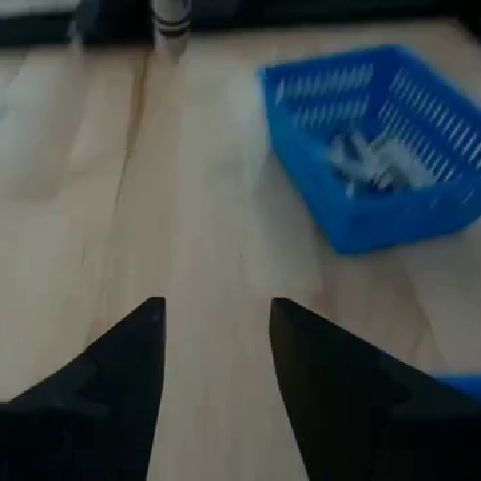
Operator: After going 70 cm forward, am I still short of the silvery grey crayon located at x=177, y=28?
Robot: no
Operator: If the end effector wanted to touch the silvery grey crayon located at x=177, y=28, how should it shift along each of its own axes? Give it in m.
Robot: 0.017 m to the left, 0.115 m up, 0.413 m forward
